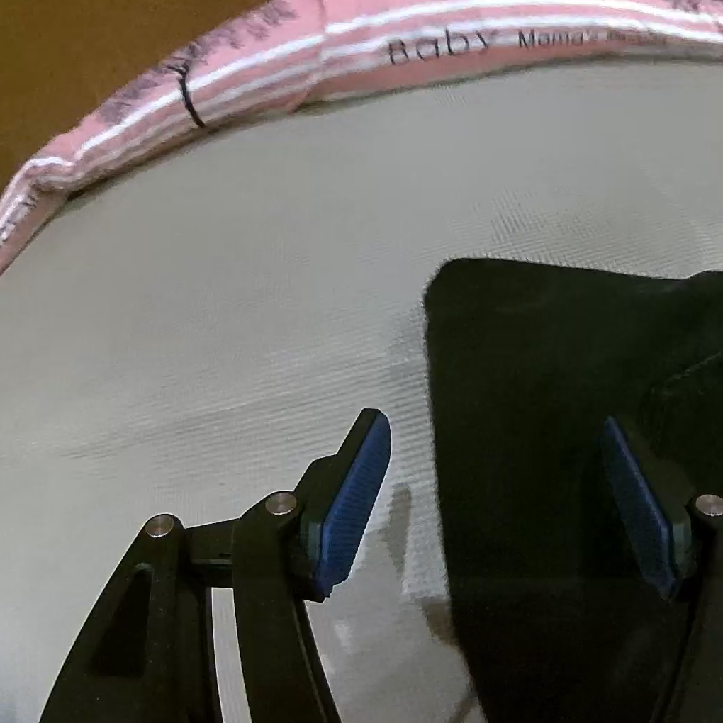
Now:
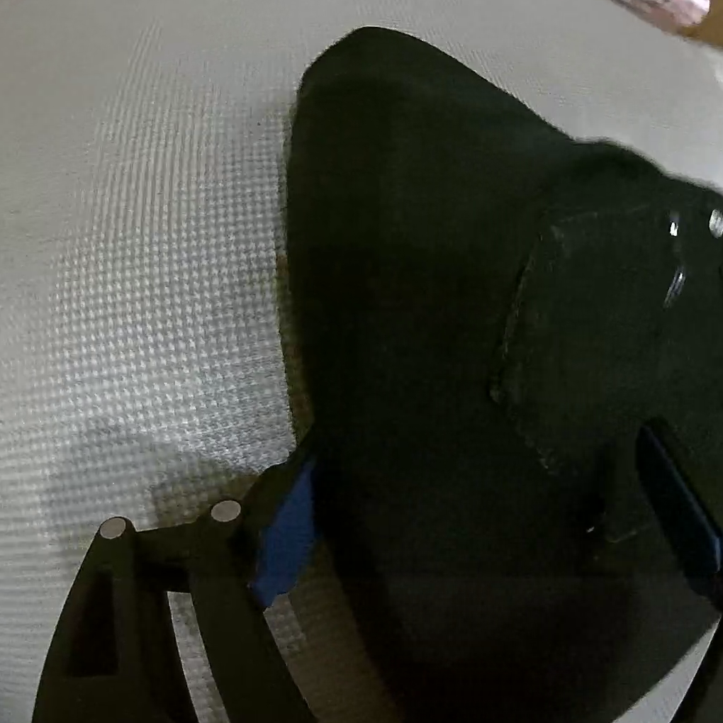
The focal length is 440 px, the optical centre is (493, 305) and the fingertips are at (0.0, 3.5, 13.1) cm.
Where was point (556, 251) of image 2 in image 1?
[665, 416]
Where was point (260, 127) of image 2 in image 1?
[401, 346]
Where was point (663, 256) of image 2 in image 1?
out of view
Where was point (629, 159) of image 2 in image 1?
out of view
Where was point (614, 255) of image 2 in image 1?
out of view
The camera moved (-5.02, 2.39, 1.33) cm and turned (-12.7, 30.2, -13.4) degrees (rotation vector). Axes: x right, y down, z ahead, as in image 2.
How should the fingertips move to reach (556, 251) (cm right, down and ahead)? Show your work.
Match in image 1: (665, 416)
Lens distortion: noticeable, but triangulation still works here
Corrected for the turn = (665, 416) rotated by (12.7, -30.2, 13.4) degrees = (407, 320)
Disparity in x = 407 - 556 = -149 px
Pixels from centre = 407 - 493 = -86 px
Depth = (focal length · move right - pixels from centre · move ahead) / disparity = (440 · (-5.02) - (-86) · 1.33) / (-149) = (-2208.8 - (-114.38)) / (-149) = -2094.42 / (-149) = 14.1 cm
Right of the camera = (x - centre x) · depth / focal length = (556 - 493) · 14.1 / 440 = 2.0 cm
Down from the camera = (y - centre y) · depth / focal length = (251 - 305) · 14.1 / 440 = -1.7 cm
Offset = (right, down, depth) - fingertips = (2.0, -1.7, 14.1) - (0.0, 3.5, 13.1) = (2.0, -5.2, 1.0) cm
Would closing now pinch that exact spot? no
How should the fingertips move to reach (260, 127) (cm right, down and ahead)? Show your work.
Match in image 1: (401, 346)
Lens distortion: too large to triangulate
Depth by eye ≈ 14.5 cm
Right of the camera ≈ -9.2 cm
Down from the camera ≈ -7.0 cm
Offset = (right, down, depth) - fingertips = (-9.2, -7.0, 14.5) - (0.0, 3.5, 13.1) = (-9.2, -10.5, 1.4) cm
Would closing now pinch that exact spot? no
